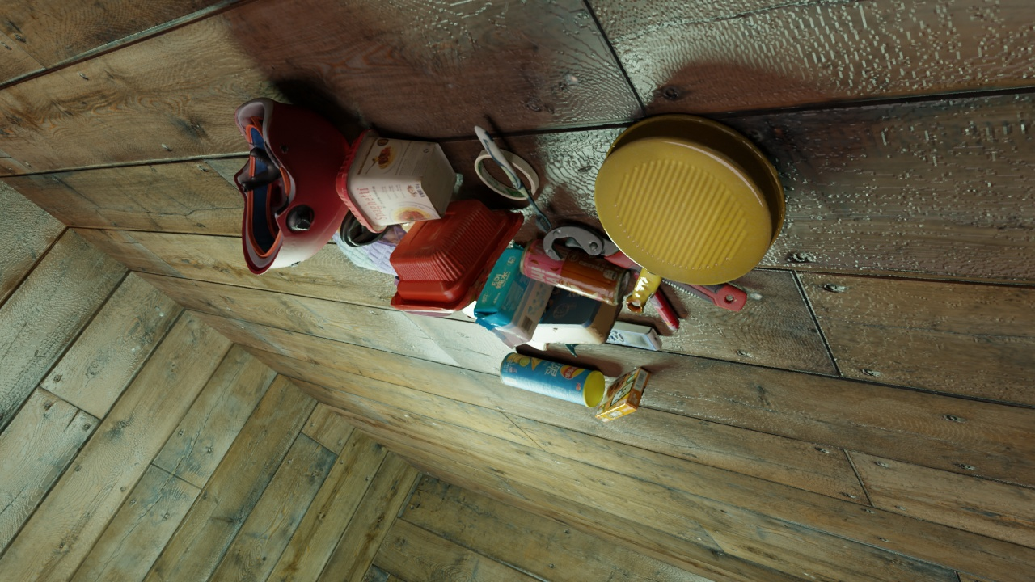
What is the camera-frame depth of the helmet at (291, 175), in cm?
104.2
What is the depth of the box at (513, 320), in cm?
126.5
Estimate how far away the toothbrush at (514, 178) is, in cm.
91.9
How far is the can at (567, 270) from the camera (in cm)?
103.9
